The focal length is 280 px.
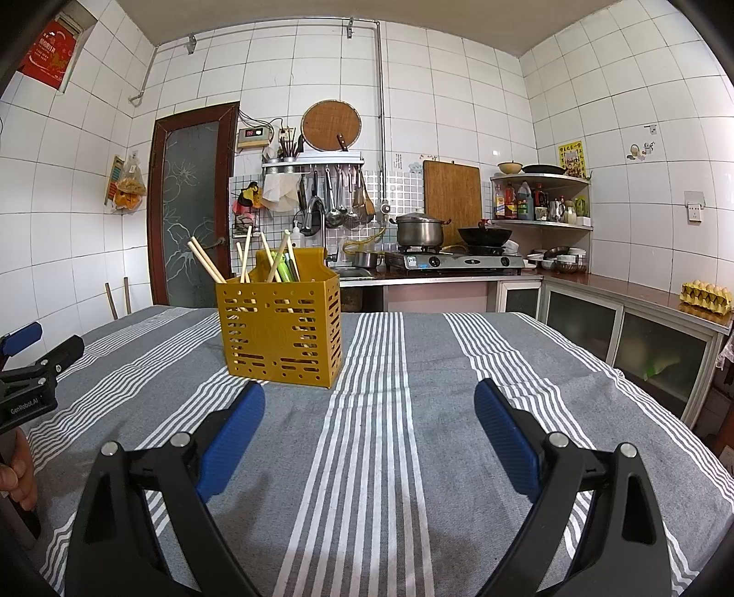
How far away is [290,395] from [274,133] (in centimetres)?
166.6

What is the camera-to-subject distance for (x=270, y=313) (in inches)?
12.71

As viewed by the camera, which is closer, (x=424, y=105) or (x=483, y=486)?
(x=483, y=486)

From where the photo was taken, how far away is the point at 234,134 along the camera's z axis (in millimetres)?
1393

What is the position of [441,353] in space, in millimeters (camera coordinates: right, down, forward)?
(111, 78, 414)

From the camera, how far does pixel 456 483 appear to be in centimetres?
17.2

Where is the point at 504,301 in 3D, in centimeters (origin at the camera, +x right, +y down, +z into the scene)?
(68.8, -0.1, 130.6)

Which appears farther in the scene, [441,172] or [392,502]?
[441,172]

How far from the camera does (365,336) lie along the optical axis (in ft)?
1.632

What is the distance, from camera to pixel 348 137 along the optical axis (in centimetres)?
152.3

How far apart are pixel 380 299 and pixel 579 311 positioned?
0.993 m

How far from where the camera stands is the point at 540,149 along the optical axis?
1.749 metres

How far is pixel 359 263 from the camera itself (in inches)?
63.16

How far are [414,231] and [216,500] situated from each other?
134.8 cm

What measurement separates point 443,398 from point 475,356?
0.128 m

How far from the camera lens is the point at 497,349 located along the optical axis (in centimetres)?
41.0

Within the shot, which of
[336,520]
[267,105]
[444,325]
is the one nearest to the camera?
[336,520]

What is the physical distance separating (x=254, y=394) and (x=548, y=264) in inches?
76.37

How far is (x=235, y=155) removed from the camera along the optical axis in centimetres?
143.0

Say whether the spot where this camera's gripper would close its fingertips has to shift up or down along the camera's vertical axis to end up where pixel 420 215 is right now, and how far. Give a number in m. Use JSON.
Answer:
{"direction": "up", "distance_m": 0.473}

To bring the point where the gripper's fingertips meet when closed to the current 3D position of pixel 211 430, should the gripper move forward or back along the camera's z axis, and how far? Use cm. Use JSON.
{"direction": "back", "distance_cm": 5.8}

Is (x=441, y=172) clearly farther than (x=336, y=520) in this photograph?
Yes

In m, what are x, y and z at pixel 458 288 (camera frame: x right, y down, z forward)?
(0.430, -0.064, 1.298)

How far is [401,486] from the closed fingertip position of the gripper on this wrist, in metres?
0.113

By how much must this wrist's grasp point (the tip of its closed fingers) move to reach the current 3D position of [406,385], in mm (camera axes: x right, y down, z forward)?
(45, 63, 196)

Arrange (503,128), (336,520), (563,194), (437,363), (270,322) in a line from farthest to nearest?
(503,128) → (563,194) → (437,363) → (270,322) → (336,520)

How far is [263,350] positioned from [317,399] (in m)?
0.096
